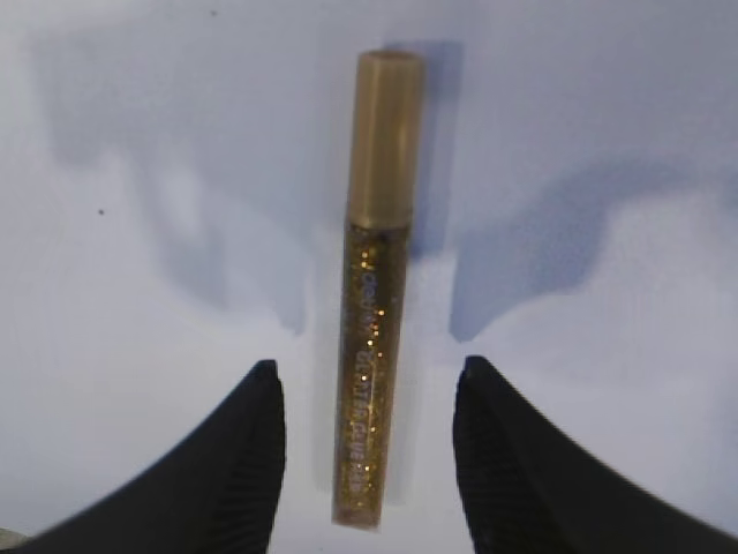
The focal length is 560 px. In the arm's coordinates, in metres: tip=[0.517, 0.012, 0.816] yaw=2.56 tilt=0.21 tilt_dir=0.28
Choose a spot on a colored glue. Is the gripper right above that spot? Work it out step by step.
Colored glue: pixel (371, 290)
Where the gripper would land: (370, 350)
Error right in the picture ≈ 0.000 m
Error up in the picture ≈ 0.015 m
Picture right, in the arm's axes = (cos(yaw), sin(yaw)) = (cos(2.56), sin(2.56)) = (-0.836, 0.549)
Picture up, in the arm's axes = (-sin(yaw), cos(yaw)) = (-0.549, -0.836)
Move = error right × picture right + error up × picture up = 0.000 × (-0.836, 0.549) + 0.015 × (-0.549, -0.836) = (-0.008, -0.013) m
New position = tip + move = (0.517, 0.012) + (-0.008, -0.013) = (0.509, -0.001) m
Length of the move = √((-0.008)² + (-0.013)²) = 0.015 m
Lined up (within 0.02 m)? 0.015 < 0.02, so yes
